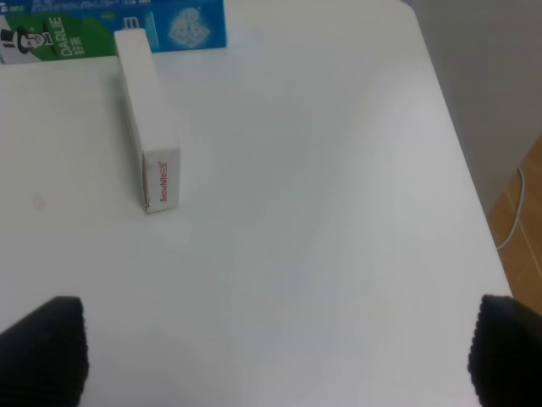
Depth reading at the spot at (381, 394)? 35.7 cm
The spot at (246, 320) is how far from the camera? 38.5 cm
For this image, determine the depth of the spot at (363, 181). 47.0 cm
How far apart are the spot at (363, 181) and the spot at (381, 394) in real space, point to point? 19.1 cm
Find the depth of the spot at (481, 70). 82.5 cm
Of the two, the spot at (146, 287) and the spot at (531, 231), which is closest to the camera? the spot at (146, 287)
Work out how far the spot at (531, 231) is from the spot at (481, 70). 63.9 cm
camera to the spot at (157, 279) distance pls 40.3 cm
